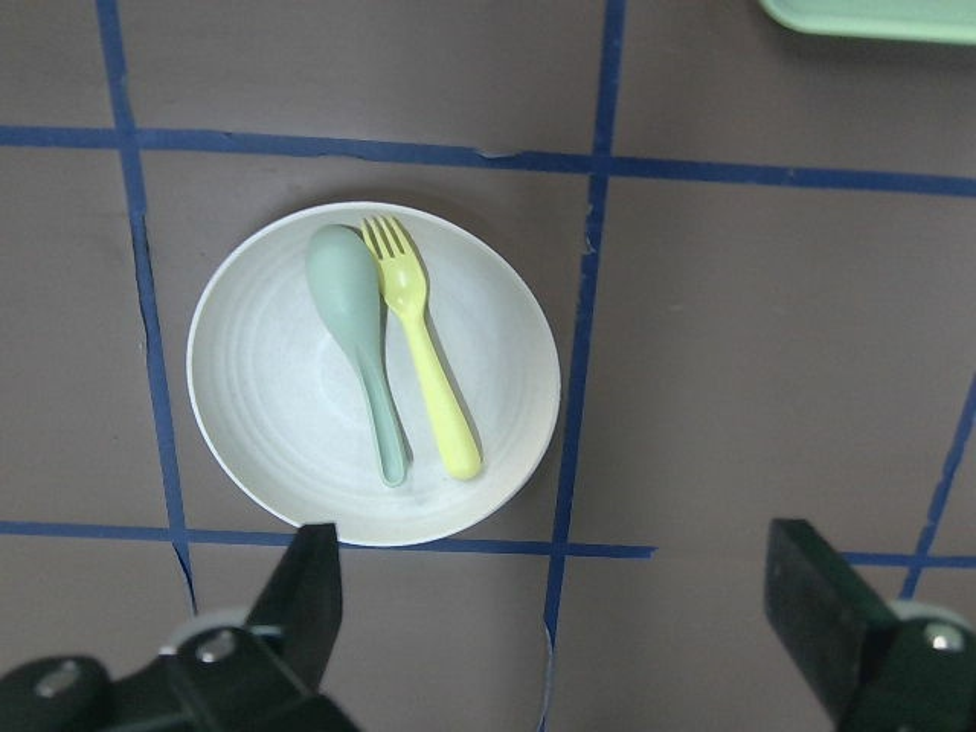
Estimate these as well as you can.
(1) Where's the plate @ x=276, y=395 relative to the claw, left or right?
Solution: left
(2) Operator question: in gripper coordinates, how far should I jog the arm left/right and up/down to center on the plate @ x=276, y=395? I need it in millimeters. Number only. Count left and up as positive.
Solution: 145, -31
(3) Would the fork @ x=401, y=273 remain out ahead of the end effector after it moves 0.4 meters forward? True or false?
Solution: false
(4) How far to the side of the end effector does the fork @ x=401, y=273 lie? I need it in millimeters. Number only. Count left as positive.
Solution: 68
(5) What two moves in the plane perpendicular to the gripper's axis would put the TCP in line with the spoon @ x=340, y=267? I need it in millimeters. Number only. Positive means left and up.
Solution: 97, 44
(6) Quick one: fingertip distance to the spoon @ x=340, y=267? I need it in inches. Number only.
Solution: 9.4
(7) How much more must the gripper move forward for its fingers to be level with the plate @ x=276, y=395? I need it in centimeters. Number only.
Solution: 24.5
